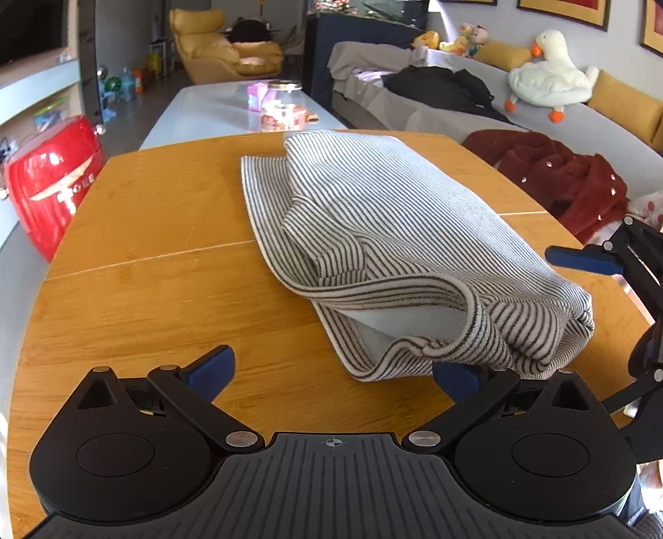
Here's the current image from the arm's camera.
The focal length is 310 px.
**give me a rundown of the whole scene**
It's a living room seen over a black two-jaw gripper, with a wooden table holding a loosely folded striped cloth up front. Behind it are a light-coloured table with a clear jar and a grey sofa with cushions, a white plush bird and some dark and red fabrics. A tan armchair sits farther back, and there's a shiny red object on the left.

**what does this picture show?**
A black gripper at a wooden table with a crumpled striped cloth on it, in a living room.

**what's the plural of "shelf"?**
Shelves

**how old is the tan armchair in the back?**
Can't tell the armchair's age from a photo.

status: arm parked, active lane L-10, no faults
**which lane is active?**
Lane L-10

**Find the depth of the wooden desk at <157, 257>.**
About 219 mm

